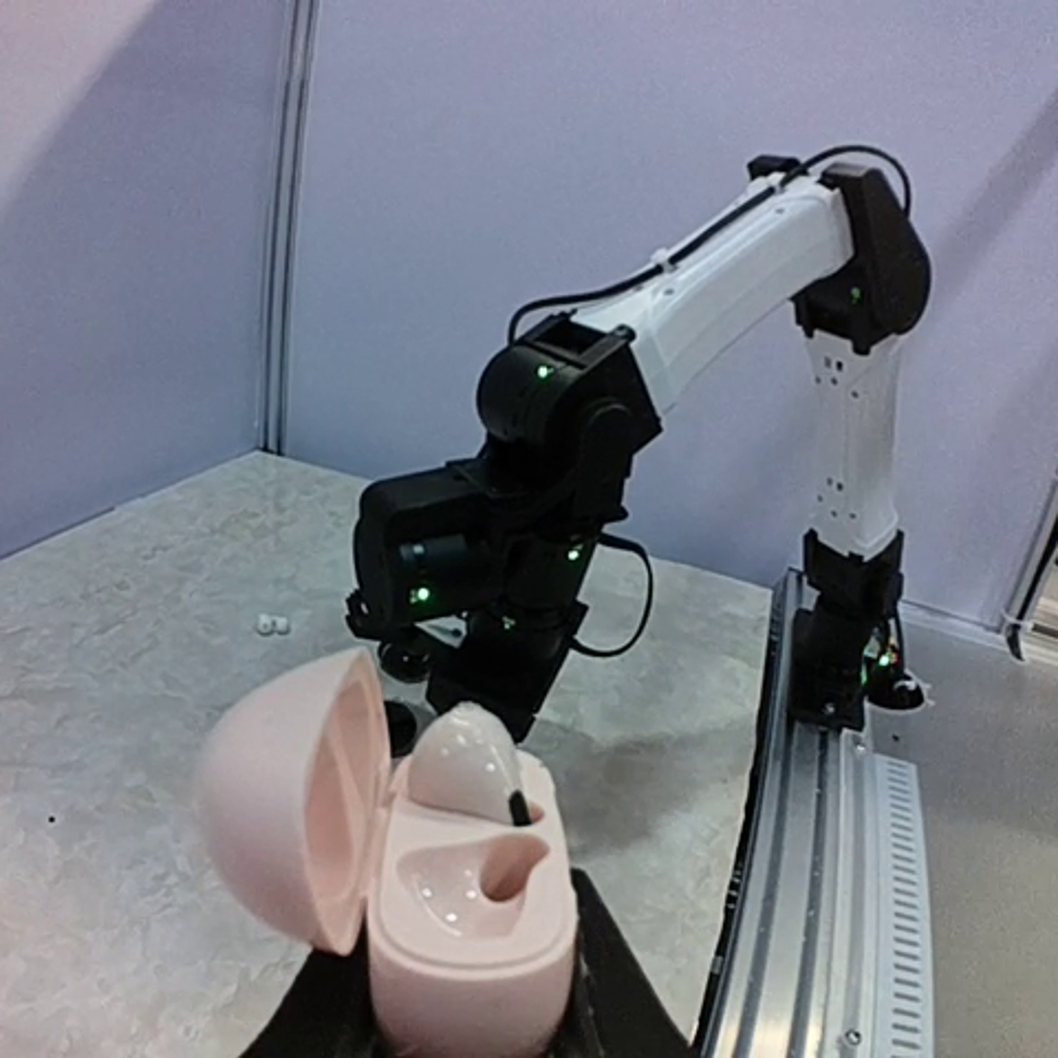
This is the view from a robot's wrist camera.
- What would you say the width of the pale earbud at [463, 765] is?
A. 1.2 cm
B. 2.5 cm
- A
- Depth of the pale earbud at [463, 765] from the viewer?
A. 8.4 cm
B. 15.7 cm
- A
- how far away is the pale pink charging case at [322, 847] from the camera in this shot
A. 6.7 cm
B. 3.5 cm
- A
